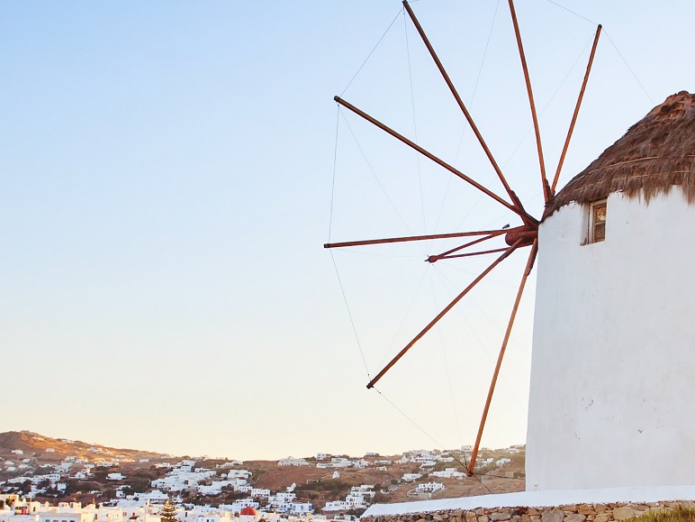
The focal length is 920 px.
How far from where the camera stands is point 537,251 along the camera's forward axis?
14278 mm

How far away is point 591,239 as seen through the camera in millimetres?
12896

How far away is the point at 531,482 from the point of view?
1332cm

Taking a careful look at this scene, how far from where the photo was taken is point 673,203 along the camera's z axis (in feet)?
39.9
